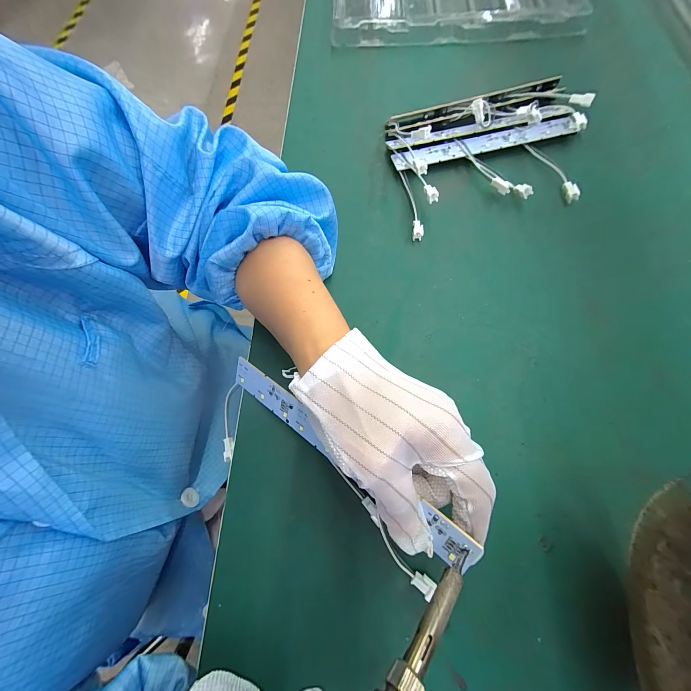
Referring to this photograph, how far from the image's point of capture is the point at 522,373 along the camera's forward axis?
231mm

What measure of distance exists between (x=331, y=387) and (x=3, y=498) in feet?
0.533

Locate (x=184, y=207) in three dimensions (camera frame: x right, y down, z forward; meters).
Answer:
(-0.117, -0.101, 0.212)

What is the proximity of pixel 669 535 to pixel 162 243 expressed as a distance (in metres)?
0.351

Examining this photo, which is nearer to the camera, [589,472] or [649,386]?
[589,472]

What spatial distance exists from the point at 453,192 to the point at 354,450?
0.909ft

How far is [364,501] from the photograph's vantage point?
0.200 m

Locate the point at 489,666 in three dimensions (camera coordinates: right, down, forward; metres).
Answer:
(0.085, 0.191, 0.173)

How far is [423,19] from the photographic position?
37.4 centimetres

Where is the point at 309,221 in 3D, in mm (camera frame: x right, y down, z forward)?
(-26, -90, 210)

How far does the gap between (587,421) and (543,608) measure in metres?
0.126

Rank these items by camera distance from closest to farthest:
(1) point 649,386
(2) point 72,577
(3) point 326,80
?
(2) point 72,577, (1) point 649,386, (3) point 326,80

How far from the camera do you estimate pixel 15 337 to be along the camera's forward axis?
149mm

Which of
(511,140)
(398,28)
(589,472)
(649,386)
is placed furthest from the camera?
(398,28)

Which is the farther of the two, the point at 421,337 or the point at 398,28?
the point at 398,28

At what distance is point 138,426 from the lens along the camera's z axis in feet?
0.727

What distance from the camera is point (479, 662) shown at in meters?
0.173

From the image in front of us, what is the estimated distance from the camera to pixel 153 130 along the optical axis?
0.585 feet

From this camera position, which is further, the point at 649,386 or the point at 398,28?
the point at 398,28

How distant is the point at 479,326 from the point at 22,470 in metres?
0.300

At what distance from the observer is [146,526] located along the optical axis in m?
0.225

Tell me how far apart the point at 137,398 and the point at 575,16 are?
633 millimetres

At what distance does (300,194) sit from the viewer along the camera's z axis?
0.213m
